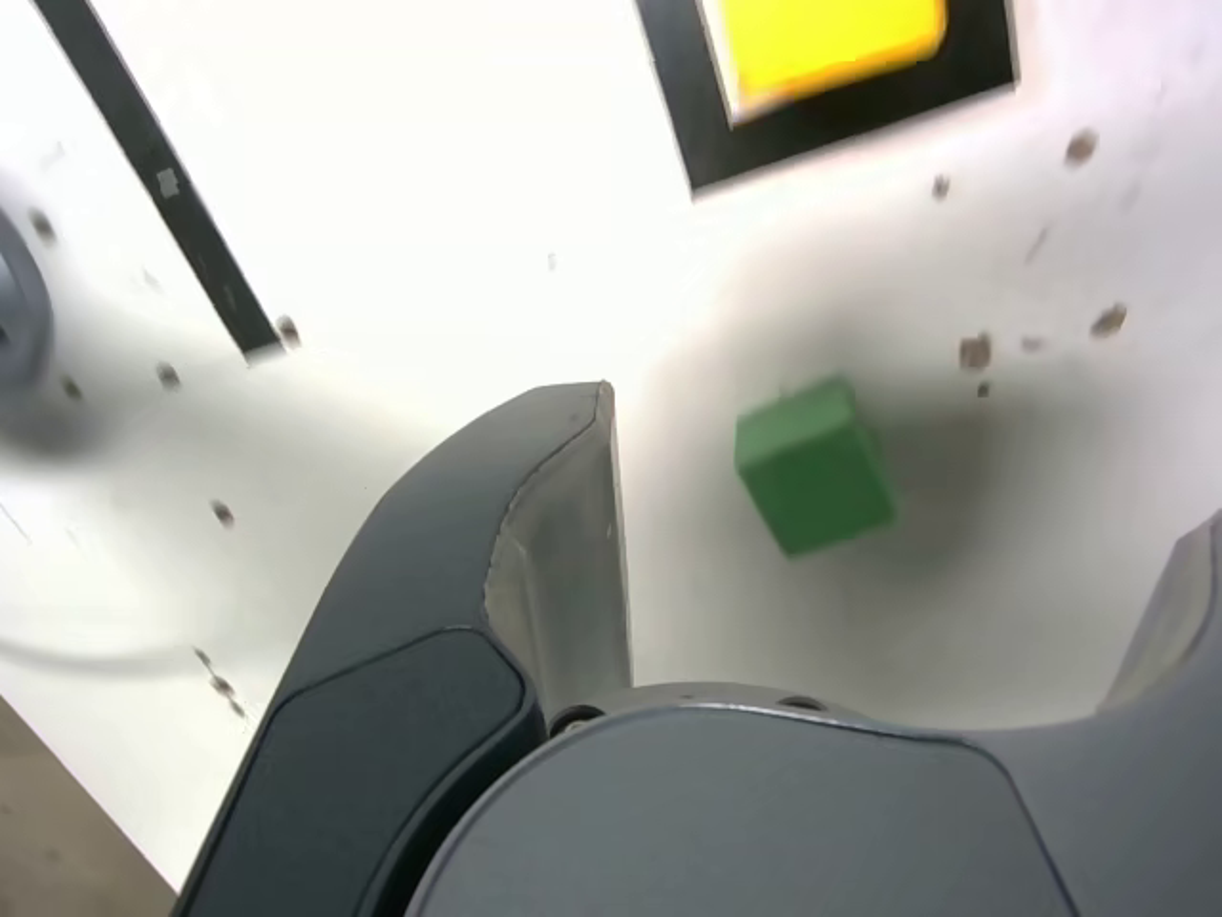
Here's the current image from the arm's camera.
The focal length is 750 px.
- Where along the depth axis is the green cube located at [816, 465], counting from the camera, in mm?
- about 234 mm
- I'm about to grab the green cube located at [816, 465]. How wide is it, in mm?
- about 41 mm
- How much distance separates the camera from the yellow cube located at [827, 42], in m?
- about 0.200 m
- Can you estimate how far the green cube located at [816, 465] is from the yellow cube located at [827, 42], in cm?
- about 12.0 cm
